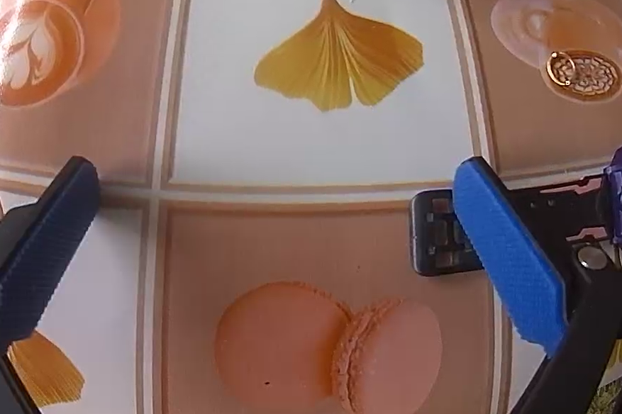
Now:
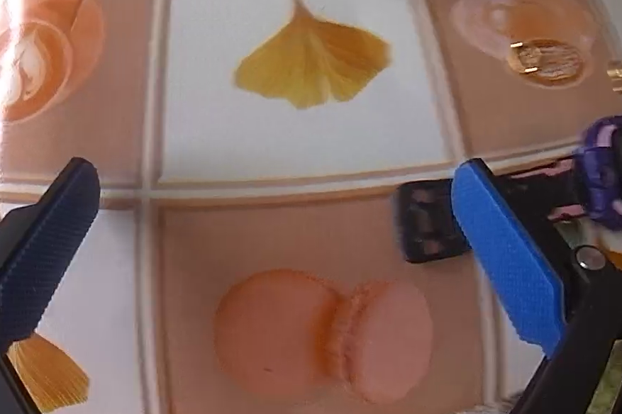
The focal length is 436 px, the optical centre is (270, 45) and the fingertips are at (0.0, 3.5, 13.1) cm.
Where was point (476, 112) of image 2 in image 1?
[507, 123]
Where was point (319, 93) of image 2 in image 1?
[344, 94]
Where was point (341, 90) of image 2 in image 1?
[367, 92]
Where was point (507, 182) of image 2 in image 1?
[534, 195]
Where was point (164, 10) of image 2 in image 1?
out of view
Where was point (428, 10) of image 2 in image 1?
[464, 11]
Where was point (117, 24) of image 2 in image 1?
[132, 10]
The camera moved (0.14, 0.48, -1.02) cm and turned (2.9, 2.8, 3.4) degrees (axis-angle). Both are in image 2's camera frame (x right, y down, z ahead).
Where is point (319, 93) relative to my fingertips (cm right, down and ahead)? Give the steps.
Match in image 1: (344, 94)
Lens distortion: small
With the camera's turn undone = (344, 94) rotated by (-2.9, -2.8, -3.4) degrees = (326, 112)
Shift in y = 112 − 93 = 19 px
Pixels from centre = 112 − 45 = 67 px
Depth = (focal length × move down − pixels from centre × move ahead) ÷ shift = (436 × 0.48 − 67 × (-1.02)) ÷ 19 = (209.28 − (-68.34)) ÷ 19 = 277.62 ÷ 19 = 14.6 cm
Right of the camera = (x − centre x) × depth ÷ focal length = (319 − 270) × 14.6 ÷ 436 = 1.6 cm
Down from the camera = (y − centre y) × depth ÷ focal length = (93 − 45) × 14.6 ÷ 436 = 1.6 cm
From the fingertips = (right, down, depth) − fingertips = (1.6, 1.6, 14.6) − (0.0, 3.5, 13.1) = (1.6, -1.9, 1.5) cm
Between the fingers? no
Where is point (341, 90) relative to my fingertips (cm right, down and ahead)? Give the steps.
Match in image 1: (367, 92)
Lens distortion: small
With the camera's turn undone = (367, 92) rotated by (-2.9, -2.8, -3.4) degrees = (349, 109)
Shift in y = 109 − 90 = 19 px
Pixels from centre = 109 − 45 = 64 px
Depth = (focal length × move down − pixels from centre × move ahead) ÷ shift = (436 × 0.48 − 64 × (-1.02)) ÷ 19 = (209.28 − (-65.28)) ÷ 19 = 274.56 ÷ 19 = 14.5 cm
Right of the camera = (x − centre x) × depth ÷ focal length = (341 − 270) × 14.5 ÷ 436 = 2.4 cm
Down from the camera = (y − centre y) × depth ÷ focal length = (90 − 45) × 14.5 ÷ 436 = 1.5 cm
From the fingertips = (right, down, depth) − fingertips = (2.4, 1.5, 14.5) − (0.0, 3.5, 13.1) = (2.4, -2.0, 1.4) cm
Between the fingers? no
